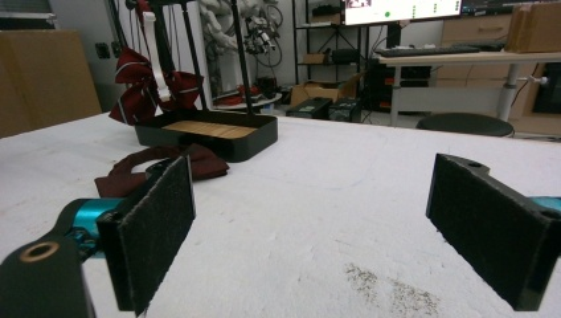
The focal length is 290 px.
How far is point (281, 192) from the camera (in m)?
0.265
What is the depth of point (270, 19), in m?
3.012
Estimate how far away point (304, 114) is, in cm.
162.9
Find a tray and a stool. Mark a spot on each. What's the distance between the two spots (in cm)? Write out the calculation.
Tray: pixel (244, 138), depth ~ 32.5 cm
Stool: pixel (474, 123), depth ~ 105.2 cm
Offset in the image plane ~ 76.7 cm
Depth offset = 105.2 - 32.5 = 72.7 cm
Total distance = sqrt(offset in the image plane**2 + depth offset**2) = sqrt(76.7**2 + 72.7**2) = 105.7 cm
